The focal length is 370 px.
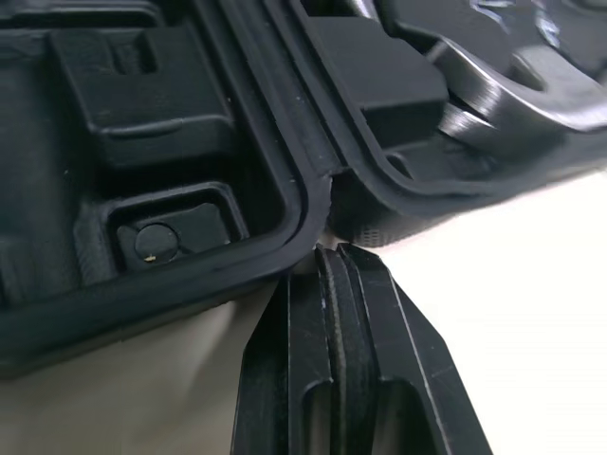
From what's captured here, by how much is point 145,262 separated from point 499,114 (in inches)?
4.65

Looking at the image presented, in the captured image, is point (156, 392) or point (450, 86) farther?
point (450, 86)

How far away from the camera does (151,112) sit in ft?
0.264

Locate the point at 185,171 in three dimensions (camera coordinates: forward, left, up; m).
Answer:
(0.086, 0.028, 0.013)

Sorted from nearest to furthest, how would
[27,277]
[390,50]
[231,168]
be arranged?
[27,277], [231,168], [390,50]

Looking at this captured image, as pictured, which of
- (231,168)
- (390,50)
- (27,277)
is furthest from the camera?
(390,50)

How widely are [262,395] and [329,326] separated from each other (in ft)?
0.050

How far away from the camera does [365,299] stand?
0.068m

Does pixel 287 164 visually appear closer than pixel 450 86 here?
Yes

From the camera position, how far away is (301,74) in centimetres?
9.4

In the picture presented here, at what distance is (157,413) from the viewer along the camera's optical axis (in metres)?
0.081

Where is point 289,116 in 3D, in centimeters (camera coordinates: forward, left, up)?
(8.8, 0.4, 2.7)

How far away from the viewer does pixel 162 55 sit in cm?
8.8

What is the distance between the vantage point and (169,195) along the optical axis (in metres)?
0.087

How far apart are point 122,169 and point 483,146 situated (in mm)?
110

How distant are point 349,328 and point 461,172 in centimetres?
7.6

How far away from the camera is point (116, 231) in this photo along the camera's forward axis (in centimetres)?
8.1

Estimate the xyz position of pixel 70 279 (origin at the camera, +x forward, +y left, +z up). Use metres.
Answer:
(0.071, 0.045, -0.010)

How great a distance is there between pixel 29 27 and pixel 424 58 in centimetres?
10.9

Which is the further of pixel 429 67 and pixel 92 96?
pixel 429 67

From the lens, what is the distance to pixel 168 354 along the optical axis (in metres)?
0.087

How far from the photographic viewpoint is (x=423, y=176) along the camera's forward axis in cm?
10.9
